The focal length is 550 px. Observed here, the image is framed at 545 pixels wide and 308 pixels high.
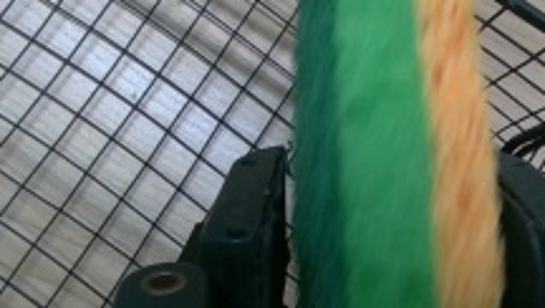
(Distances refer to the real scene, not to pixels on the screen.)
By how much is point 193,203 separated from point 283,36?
0.062m

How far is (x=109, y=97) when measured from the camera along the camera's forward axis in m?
0.180

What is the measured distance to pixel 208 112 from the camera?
17.8 centimetres

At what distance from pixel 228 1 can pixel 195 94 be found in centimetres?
3.4

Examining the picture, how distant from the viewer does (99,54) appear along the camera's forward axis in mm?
183

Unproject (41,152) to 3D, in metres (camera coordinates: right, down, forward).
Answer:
(-0.071, 0.000, 0.177)

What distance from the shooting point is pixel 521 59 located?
0.594ft

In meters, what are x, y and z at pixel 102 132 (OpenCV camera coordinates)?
(-0.052, -0.007, 0.177)

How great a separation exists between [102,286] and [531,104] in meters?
0.149

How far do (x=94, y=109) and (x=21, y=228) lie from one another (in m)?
0.042

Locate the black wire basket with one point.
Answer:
(26, 82)

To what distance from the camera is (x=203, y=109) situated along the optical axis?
179 mm

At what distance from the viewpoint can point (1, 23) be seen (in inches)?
7.28

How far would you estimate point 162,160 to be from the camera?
17.6 centimetres

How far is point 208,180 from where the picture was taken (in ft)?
0.574
